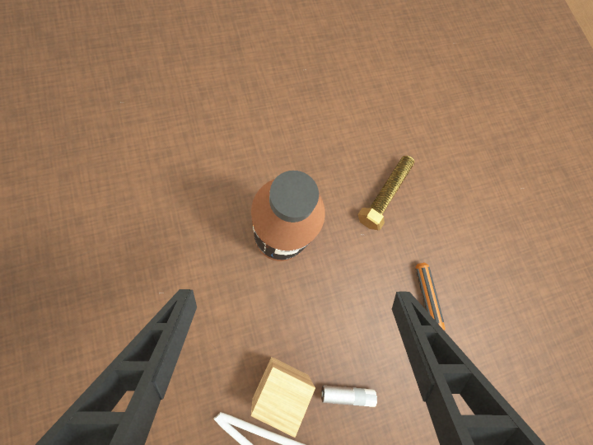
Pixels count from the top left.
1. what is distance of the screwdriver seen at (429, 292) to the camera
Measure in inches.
Roughly 11.9 in.
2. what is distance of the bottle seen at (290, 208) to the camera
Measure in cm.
The depth is 17.6 cm.
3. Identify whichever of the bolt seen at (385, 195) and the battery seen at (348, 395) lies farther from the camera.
The bolt is the farther one.
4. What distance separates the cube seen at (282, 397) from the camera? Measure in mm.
It's roughly 241 mm from the lens.
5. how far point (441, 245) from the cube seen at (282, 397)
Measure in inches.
Just about 8.9 in.
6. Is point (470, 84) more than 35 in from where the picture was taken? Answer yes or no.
no
